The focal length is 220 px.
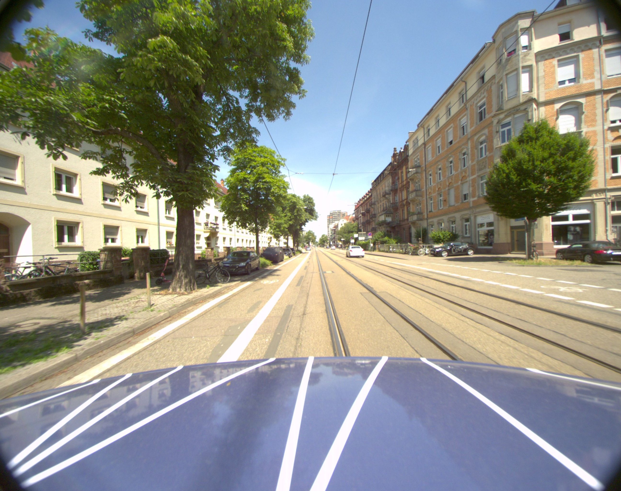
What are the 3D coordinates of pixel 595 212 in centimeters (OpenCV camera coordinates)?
(2198, -278, 1690)

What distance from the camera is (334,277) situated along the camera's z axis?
1079cm

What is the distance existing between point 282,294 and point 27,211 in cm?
1436

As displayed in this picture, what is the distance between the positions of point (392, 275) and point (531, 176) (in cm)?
1139

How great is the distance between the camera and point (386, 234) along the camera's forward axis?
4294 cm

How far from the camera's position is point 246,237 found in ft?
152

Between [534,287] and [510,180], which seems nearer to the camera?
[534,287]

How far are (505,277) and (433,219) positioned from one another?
82.7 feet

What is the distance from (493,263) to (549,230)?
8.44 metres

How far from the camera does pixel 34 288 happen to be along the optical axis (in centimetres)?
669

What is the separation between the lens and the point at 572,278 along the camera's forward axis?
8.66m

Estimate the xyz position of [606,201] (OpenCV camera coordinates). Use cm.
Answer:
(2251, -357, 1666)

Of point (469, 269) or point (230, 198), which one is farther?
point (230, 198)

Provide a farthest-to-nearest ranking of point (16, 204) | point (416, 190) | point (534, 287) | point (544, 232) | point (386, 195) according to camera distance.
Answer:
point (386, 195)
point (416, 190)
point (544, 232)
point (16, 204)
point (534, 287)

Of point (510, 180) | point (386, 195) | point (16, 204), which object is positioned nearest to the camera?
point (16, 204)

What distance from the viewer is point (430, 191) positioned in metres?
32.5

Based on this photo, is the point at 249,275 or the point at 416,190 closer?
the point at 249,275

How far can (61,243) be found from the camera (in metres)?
13.3

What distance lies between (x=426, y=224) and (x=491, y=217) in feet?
39.9

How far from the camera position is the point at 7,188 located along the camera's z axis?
1045cm

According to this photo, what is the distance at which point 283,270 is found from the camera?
15.9 metres

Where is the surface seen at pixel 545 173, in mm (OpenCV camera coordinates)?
(14111, -4457, 13158)

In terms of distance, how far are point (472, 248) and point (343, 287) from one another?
19.0 metres
